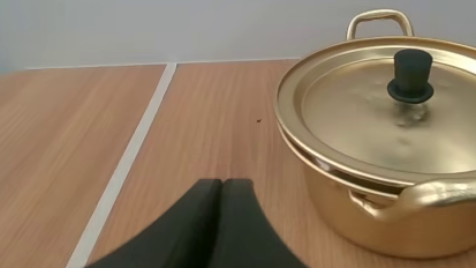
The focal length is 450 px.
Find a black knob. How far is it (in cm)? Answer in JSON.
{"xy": [410, 87], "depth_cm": 26.9}
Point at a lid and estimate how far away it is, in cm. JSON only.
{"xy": [406, 110], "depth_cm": 26.4}
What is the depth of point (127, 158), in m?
0.364
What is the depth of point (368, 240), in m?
0.260
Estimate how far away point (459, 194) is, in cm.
18.5
